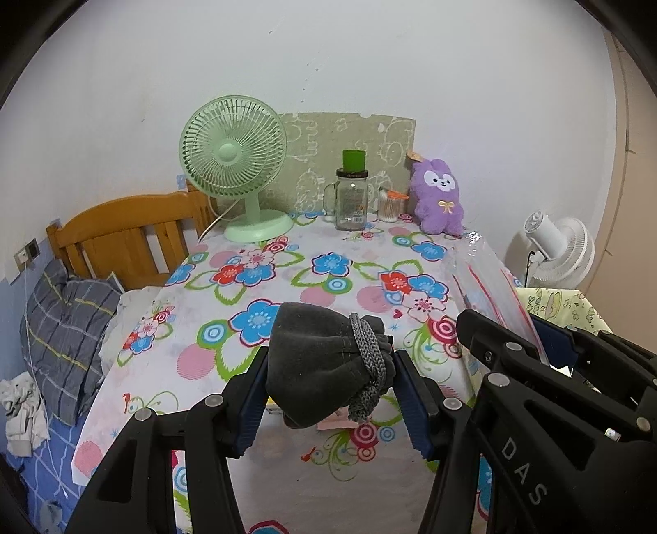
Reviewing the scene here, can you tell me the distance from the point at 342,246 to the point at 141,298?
0.525m

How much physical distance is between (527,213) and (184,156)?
1.048 metres

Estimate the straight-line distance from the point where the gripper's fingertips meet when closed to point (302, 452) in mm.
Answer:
136

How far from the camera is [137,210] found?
602 mm

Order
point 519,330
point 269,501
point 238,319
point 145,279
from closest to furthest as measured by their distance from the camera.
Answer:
point 519,330, point 269,501, point 238,319, point 145,279

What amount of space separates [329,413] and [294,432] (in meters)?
0.154

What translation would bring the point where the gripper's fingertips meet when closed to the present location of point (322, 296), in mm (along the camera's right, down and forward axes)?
(-12, -21, 252)

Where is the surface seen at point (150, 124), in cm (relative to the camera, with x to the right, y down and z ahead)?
(-52.9, -47.8, 48.2)

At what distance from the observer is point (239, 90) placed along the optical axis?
47.7 cm

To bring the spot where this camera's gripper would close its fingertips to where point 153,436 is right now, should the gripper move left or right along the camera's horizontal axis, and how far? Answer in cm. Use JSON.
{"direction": "left", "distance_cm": 5.2}

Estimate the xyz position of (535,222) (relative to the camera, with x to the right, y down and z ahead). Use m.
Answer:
(0.633, -0.203, 0.576)

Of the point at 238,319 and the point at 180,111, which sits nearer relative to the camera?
the point at 238,319

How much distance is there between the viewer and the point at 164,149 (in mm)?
536

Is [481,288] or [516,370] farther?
[481,288]

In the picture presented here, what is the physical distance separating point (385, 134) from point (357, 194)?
22.3 centimetres

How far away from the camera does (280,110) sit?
1.722 ft

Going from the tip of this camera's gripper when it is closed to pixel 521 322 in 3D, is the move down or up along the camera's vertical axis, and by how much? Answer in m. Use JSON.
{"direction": "up", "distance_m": 0.018}

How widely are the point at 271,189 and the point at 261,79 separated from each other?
0.320m

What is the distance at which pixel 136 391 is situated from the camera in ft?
0.737

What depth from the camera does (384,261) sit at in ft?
1.537

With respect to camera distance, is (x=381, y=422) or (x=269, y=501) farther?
(x=381, y=422)

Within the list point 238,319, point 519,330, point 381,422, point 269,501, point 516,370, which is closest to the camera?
point 516,370

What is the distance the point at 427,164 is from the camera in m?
0.582

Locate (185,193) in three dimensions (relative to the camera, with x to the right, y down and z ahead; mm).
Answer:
(-411, -266, 595)

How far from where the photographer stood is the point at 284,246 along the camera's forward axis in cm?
51.8

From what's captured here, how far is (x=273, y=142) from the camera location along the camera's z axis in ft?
1.317

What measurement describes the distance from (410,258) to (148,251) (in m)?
0.828
